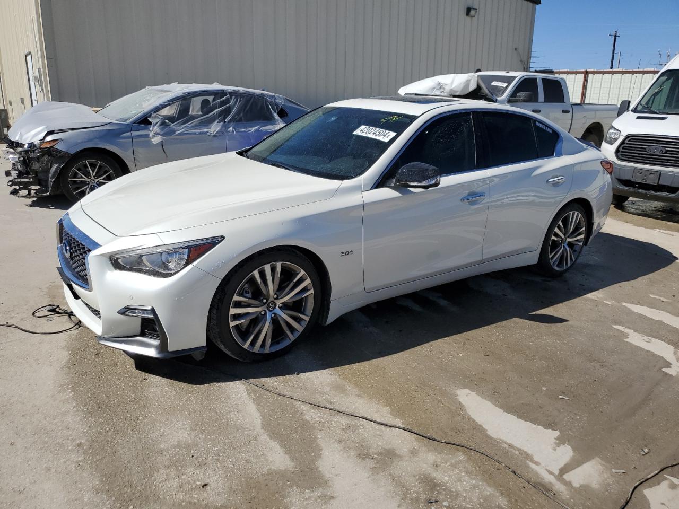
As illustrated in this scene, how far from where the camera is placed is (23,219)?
687 cm

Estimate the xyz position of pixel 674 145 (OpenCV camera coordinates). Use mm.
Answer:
(4521, -1478, 7773)

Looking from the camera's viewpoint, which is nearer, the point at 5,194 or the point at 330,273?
the point at 330,273

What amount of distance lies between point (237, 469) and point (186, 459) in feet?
0.84

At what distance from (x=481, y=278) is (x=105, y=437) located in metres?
3.62

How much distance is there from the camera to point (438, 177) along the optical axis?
12.8 ft

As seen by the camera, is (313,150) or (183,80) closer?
(313,150)

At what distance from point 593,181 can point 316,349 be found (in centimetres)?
317

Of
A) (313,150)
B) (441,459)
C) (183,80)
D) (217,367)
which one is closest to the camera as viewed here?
(441,459)

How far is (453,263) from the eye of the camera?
4.37 metres

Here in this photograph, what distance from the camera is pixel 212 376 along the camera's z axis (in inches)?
136

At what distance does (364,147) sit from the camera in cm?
413

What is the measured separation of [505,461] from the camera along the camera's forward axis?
2818 millimetres

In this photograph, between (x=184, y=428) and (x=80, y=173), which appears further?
(x=80, y=173)

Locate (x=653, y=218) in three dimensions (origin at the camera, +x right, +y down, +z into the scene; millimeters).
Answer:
(4523, -515, 8289)

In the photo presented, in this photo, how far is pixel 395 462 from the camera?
9.11 feet

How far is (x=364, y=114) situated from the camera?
4.51 metres

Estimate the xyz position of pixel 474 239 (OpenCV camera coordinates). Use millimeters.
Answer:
(1037, -112, 4426)

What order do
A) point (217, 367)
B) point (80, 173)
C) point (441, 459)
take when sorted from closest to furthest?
point (441, 459)
point (217, 367)
point (80, 173)

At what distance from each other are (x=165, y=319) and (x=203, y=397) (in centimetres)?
50

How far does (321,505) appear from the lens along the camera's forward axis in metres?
2.48

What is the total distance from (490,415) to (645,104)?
7.49 metres

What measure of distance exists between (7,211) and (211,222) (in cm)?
524
